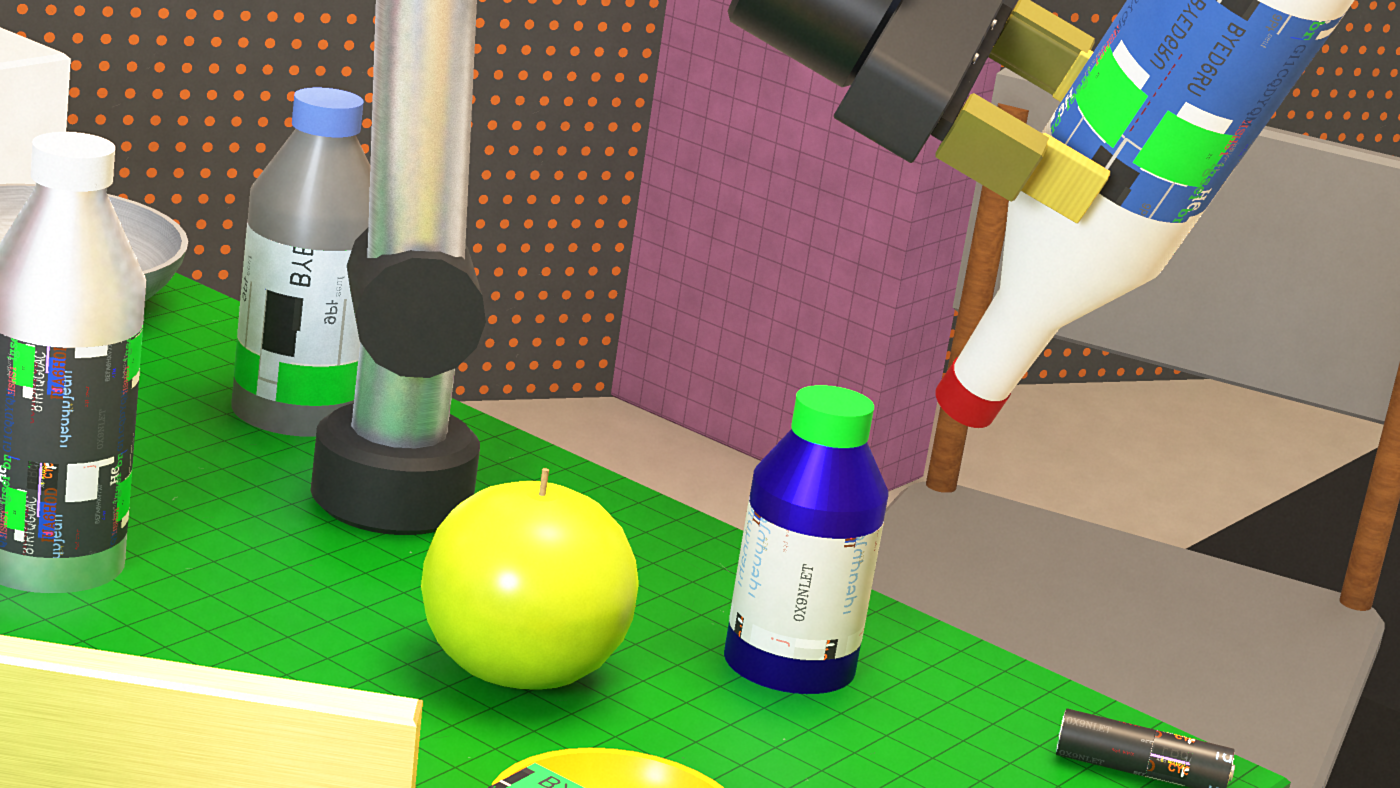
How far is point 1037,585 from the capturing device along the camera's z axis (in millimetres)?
2375

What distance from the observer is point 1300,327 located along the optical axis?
7.804ft

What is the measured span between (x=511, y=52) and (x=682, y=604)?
2521 millimetres

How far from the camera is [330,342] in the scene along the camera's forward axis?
4.049ft

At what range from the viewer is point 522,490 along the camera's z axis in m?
1.045

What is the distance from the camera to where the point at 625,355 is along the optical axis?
3.834 metres

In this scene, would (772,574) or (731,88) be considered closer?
(772,574)

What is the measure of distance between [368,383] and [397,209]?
7.9 centimetres

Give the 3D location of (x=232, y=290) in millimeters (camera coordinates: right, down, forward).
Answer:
(-596, -132, 3577)

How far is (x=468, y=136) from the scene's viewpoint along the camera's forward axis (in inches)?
44.46

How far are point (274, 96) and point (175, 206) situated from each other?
7.28 inches

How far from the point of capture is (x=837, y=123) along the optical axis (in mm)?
3535

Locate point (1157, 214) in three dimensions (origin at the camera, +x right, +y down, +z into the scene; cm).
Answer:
(19.0, -7.4, 116.4)

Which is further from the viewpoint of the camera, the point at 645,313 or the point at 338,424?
the point at 645,313

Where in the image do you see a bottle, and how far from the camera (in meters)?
(67,373), 1.042 meters

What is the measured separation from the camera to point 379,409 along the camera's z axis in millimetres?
1160

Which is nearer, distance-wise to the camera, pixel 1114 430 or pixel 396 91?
pixel 396 91

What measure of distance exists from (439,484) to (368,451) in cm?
3.2
